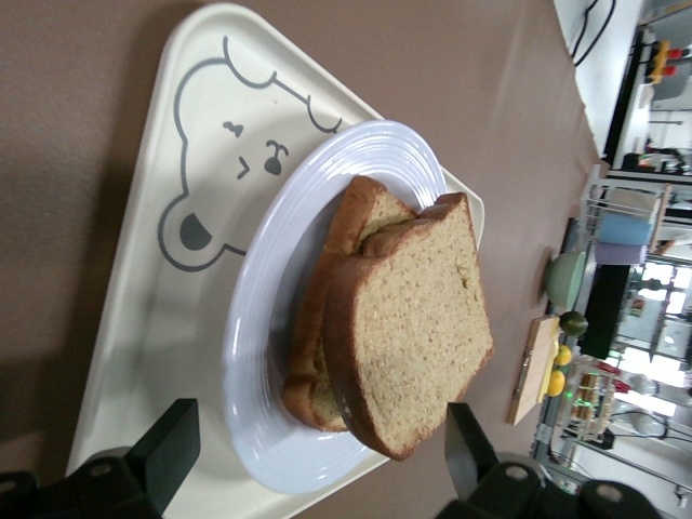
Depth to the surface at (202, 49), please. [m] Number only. 0.169
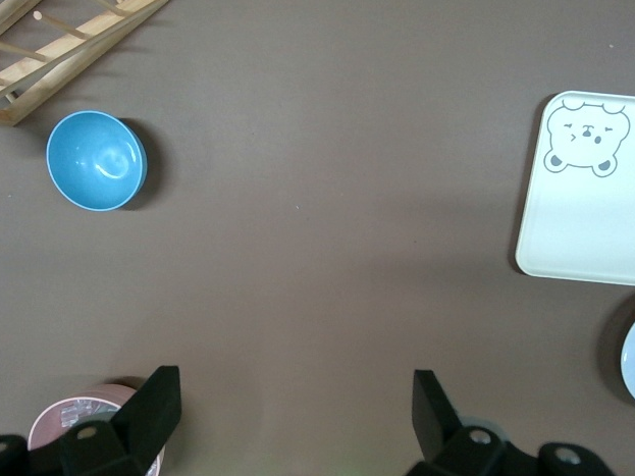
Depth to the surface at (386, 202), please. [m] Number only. 0.587
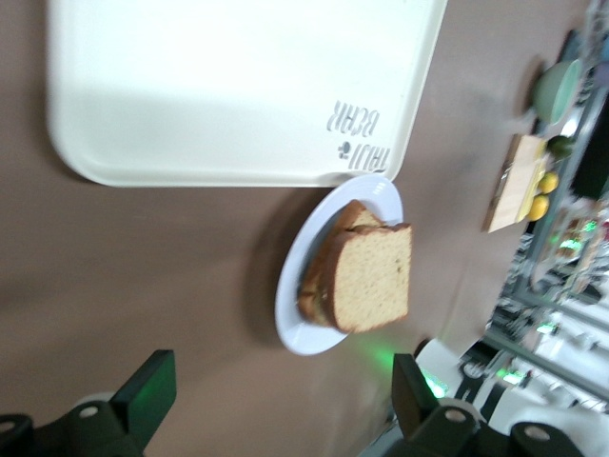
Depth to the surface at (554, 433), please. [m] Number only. 0.095
